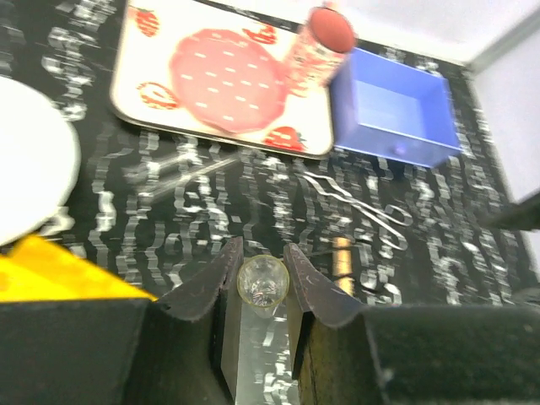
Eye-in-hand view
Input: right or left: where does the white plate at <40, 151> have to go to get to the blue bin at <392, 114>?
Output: Right.
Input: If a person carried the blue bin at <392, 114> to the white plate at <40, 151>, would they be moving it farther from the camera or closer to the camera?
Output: Closer.
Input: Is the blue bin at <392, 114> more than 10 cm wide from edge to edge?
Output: Yes.
